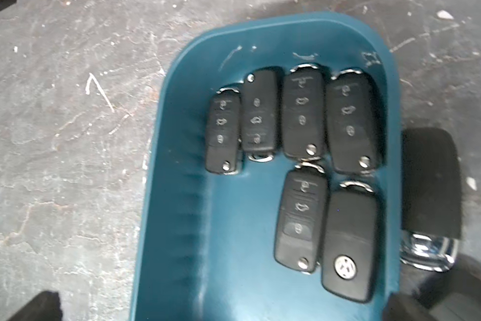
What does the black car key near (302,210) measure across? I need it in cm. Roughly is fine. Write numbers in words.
Three centimetres.
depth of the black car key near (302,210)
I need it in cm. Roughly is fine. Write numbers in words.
Twenty-three centimetres.
